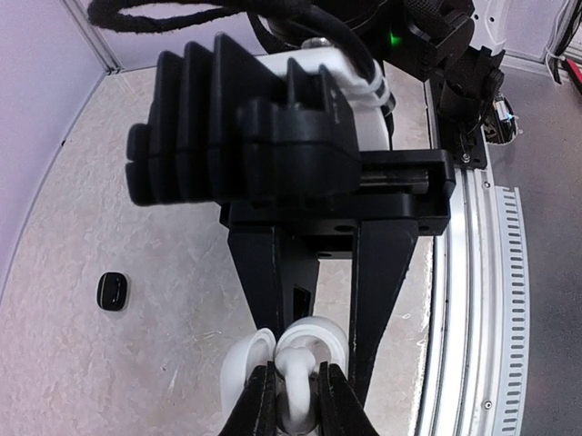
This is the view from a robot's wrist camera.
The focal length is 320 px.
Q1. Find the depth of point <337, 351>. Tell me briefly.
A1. About 9.6 cm.

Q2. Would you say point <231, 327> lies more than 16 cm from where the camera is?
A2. Yep

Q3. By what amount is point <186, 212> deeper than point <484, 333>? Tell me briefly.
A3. Around 12.9 cm, I think.

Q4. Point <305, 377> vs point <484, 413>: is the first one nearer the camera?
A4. Yep

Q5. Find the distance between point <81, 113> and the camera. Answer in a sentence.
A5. It's about 59.6 cm away.

